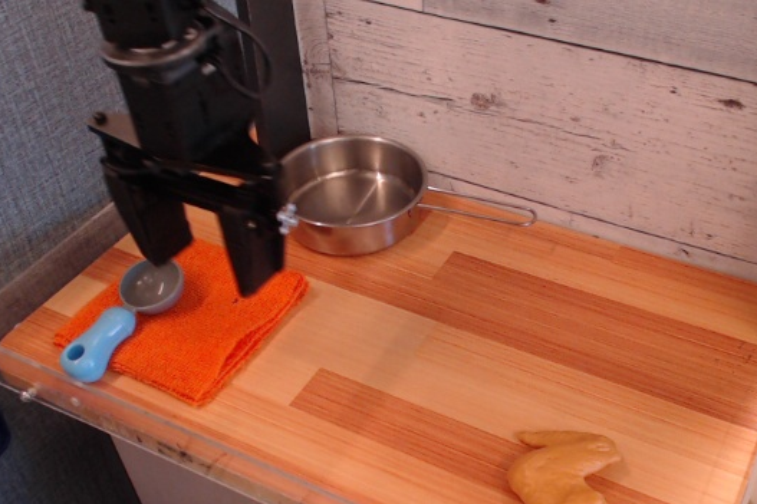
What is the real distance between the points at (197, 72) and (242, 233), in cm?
6.5
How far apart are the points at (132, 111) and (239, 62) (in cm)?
4.8
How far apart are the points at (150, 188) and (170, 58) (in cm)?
8.0
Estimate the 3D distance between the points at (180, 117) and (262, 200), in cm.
4.5
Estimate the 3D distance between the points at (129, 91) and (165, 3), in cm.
4.3
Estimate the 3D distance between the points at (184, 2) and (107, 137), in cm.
8.1
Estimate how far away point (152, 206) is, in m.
0.41
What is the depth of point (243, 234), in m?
0.36
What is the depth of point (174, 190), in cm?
38.4
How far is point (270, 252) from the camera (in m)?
0.40
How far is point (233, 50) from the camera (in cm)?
36.1
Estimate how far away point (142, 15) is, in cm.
32.3
